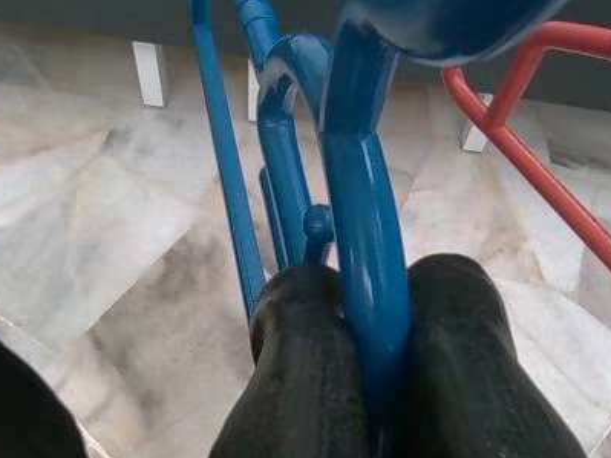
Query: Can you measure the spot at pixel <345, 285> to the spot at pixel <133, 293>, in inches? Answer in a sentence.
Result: The distance from the spot at pixel <345, 285> to the spot at pixel <133, 293> is 33.8 inches.
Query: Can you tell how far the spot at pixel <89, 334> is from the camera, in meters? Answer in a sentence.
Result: The spot at pixel <89, 334> is at a depth of 0.852 meters.
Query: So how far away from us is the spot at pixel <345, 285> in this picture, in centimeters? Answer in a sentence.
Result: Looking through the camera, the spot at pixel <345, 285> is about 8.0 centimeters away.
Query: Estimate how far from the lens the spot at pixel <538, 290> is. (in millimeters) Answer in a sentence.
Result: Looking through the camera, the spot at pixel <538, 290> is about 950 millimeters away.
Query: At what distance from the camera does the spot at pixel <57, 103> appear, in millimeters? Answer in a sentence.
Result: The spot at pixel <57, 103> sits 1117 millimeters from the camera.
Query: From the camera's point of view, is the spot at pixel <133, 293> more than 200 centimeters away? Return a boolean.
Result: False
